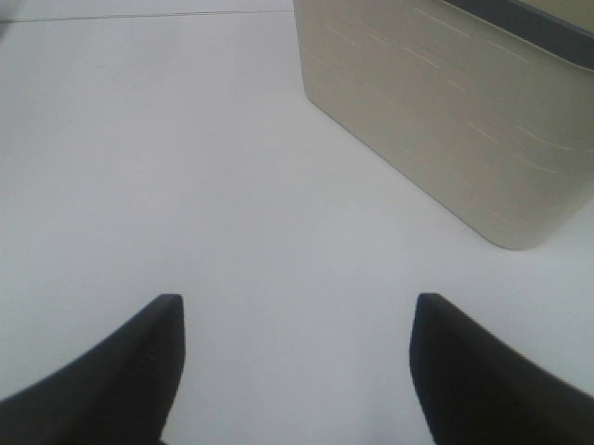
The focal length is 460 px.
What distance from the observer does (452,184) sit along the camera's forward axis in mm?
413

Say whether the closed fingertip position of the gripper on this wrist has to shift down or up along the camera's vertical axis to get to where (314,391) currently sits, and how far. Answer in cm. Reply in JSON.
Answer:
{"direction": "down", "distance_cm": 10.5}

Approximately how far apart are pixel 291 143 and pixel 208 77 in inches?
6.58

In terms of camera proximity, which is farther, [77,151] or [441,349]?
[77,151]

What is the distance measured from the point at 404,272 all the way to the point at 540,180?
132 mm

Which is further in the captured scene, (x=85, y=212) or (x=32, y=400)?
(x=85, y=212)

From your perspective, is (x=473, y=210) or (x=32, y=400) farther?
(x=473, y=210)

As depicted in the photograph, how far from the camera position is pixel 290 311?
15.17 inches

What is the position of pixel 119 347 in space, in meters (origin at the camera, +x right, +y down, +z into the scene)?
(-0.034, 0.027, 0.089)

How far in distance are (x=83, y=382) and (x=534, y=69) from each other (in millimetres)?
287

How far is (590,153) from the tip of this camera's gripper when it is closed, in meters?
0.253

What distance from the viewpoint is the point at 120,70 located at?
2.022ft

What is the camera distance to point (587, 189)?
1.059 feet

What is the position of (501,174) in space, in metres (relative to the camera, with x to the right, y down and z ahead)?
(0.154, -0.024, 0.353)

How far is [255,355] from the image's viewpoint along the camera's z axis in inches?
14.30

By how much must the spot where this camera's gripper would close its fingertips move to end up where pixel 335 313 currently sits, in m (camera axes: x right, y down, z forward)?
(0.031, 0.057, 0.261)

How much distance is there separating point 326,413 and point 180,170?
0.937 feet

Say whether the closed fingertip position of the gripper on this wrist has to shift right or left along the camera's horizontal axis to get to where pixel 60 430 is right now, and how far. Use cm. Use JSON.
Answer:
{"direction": "left", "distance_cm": 3.2}

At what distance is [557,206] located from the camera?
0.339 metres

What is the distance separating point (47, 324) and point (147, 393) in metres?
0.350

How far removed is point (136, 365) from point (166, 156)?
445 mm

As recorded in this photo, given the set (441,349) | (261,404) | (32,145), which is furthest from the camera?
(32,145)

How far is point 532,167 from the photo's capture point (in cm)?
32.3

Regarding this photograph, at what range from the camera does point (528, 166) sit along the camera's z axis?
1.066 ft

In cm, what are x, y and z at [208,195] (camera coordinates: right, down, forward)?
(-9.0, -1.2, 47.0)

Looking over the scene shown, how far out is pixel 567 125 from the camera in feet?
0.917

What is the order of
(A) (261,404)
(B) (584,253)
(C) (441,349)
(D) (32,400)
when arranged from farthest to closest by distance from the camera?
(B) (584,253) → (A) (261,404) → (C) (441,349) → (D) (32,400)
